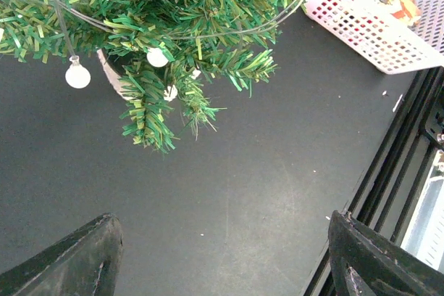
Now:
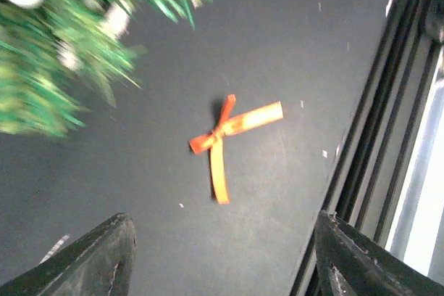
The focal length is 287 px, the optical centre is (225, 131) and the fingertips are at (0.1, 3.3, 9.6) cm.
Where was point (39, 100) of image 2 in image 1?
[155, 126]
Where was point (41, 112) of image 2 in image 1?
[156, 134]
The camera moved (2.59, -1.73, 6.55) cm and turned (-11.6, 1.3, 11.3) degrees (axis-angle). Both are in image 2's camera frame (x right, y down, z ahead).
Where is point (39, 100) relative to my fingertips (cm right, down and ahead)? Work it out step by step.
Match in image 1: (155, 126)
Lens distortion: small
With the camera's turn undone = (155, 126) rotated by (11.6, -1.3, -11.3) degrees = (141, 82)
Disparity in x = 141 − 39 = 102 px
Pixels from centre = 141 − 225 = -84 px
Depth = (focal length × move right − pixels from centre × move ahead) / disparity = (287 × 2.59 − (-84) × 6.55) / 102 = (743.33 − (-550.2)) / 102 = 1293.53 / 102 = 12.7 cm
Right of the camera = (x − centre x) × depth / focal length = (39 − 225) × 12.7 / 287 = -8.2 cm
Down from the camera = (y − centre y) × depth / focal length = (100 − 131) × 12.7 / 287 = -1.4 cm
From the fingertips = (right, down, depth) − fingertips = (-8.2, -1.4, 12.7) − (0.1, 3.3, 9.6) = (-8.3, -4.7, 3.1) cm
Between the fingers? no
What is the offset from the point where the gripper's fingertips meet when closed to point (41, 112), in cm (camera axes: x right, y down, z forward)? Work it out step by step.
Match in image 1: (156, 134)
Lens distortion: small
With the camera's turn undone = (156, 134) rotated by (11.6, -1.3, -11.3) degrees = (144, 90)
Disparity in x = 144 − 41 = 103 px
Pixels from centre = 144 − 225 = -81 px
Depth = (focal length × move right − pixels from centre × move ahead) / disparity = (287 × 2.59 − (-81) × 6.55) / 103 = (743.33 − (-530.55)) / 103 = 1273.88 / 103 = 12.4 cm
Right of the camera = (x − centre x) × depth / focal length = (41 − 225) × 12.4 / 287 = -7.9 cm
Down from the camera = (y − centre y) × depth / focal length = (112 − 131) × 12.4 / 287 = -0.8 cm
From the fingertips = (right, down, depth) − fingertips = (-7.9, -0.8, 12.4) − (0.1, 3.3, 9.6) = (-8.0, -4.1, 2.8) cm
Between the fingers? no
